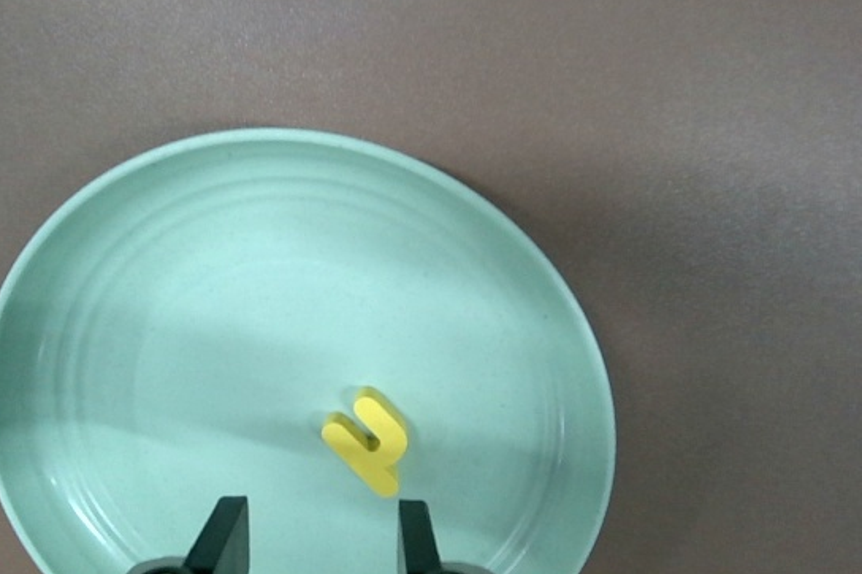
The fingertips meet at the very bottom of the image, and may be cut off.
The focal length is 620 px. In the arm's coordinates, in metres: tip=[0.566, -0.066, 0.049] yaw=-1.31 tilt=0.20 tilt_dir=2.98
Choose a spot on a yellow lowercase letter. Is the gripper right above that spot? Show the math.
Yellow lowercase letter: pixel (366, 440)
Where the gripper would land: (341, 459)
Error right in the image ≈ 0.009 m
Error up in the image ≈ 0.008 m
Image right, in the arm's axes = (cos(yaw), sin(yaw)) = (cos(-1.31), sin(-1.31)) = (0.258, -0.966)
Image up, in the arm's axes = (-sin(yaw), cos(yaw)) = (0.966, 0.258)
Move = error right × image right + error up × image up = 0.009 × (0.258, -0.966) + 0.008 × (0.966, 0.258) = (0.010, -0.007) m
New position = tip + move = (0.566, -0.066) + (0.010, -0.007) = (0.576, -0.073) m
Length of the move = √(0.010² + (-0.007)²) = 0.012 m
Lined up (within 0.02 m)? 0.012 < 0.02, so yes
